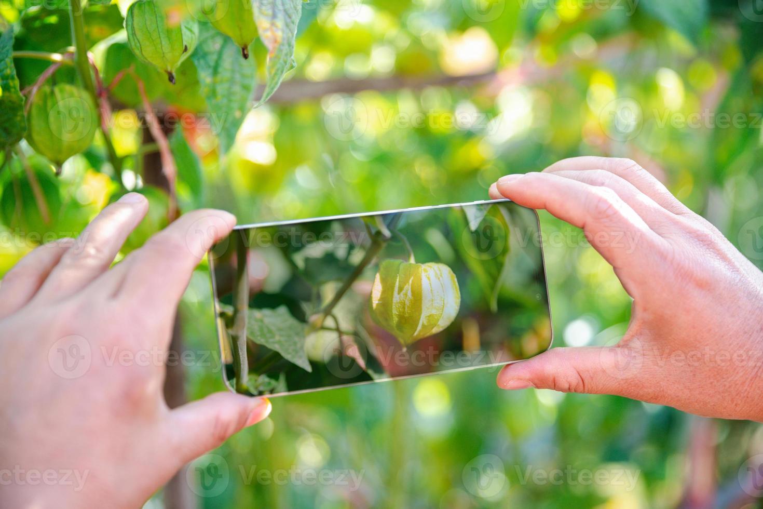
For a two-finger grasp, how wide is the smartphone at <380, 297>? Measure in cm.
7.6 centimetres

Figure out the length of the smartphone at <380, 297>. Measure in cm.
15.5 centimetres

